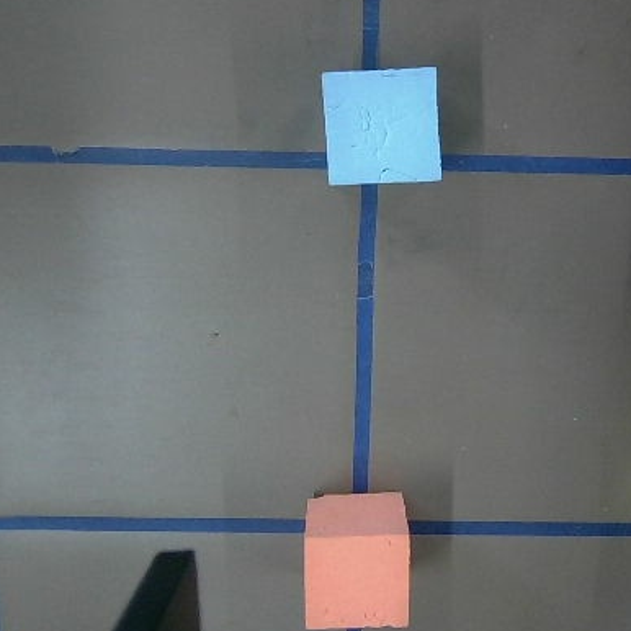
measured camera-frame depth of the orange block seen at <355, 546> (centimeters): 44.1
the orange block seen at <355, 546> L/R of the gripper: left
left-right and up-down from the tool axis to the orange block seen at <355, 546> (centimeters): left 2.0 / down 12.2
